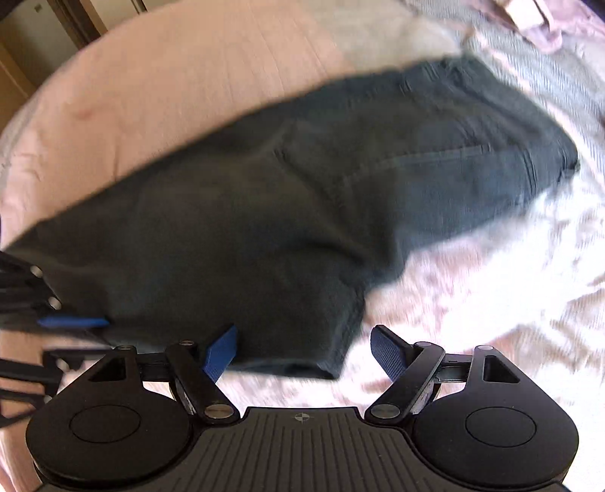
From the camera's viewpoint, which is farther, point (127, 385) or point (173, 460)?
point (127, 385)

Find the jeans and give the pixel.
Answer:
(288, 212)

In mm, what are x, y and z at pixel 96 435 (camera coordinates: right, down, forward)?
(-44, 36, 38)

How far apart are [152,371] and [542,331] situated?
0.970ft

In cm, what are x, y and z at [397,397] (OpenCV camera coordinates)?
(2.2, 3.3, 6.1)

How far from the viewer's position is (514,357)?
189 mm

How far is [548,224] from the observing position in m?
0.22

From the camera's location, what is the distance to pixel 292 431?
50 mm

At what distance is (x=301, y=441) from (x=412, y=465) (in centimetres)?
2.2

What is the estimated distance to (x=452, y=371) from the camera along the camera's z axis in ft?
0.26

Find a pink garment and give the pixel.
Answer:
(536, 31)

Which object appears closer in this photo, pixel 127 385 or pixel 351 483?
pixel 351 483

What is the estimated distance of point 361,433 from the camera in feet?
0.16

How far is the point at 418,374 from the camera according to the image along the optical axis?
0.07 m

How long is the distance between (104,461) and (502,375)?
0.336ft

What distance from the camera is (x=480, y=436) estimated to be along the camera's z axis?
0.04m

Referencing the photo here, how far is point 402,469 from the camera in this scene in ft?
0.12
